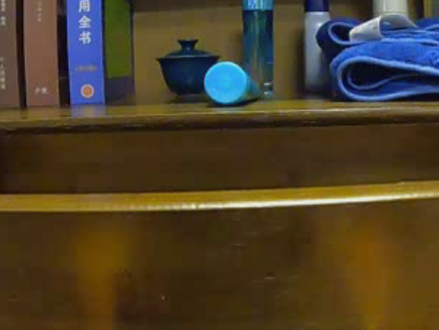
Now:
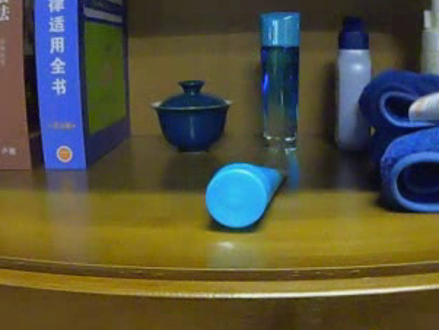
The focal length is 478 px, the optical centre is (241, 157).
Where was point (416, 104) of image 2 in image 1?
[354, 29]
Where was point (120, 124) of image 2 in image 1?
[126, 80]
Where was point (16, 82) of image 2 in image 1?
[50, 35]
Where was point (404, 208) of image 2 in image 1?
[350, 99]
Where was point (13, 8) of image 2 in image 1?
out of view
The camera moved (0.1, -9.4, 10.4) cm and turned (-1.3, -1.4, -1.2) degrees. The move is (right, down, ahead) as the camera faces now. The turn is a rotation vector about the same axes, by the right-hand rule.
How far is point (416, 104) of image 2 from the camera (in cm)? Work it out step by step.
Match in image 1: (354, 29)
Lens distortion: too large to triangulate
Depth ≈ 27.9 cm
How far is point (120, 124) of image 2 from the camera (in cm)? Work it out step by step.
Match in image 1: (126, 80)
Lens distortion: too large to triangulate
Depth ≈ 52.3 cm
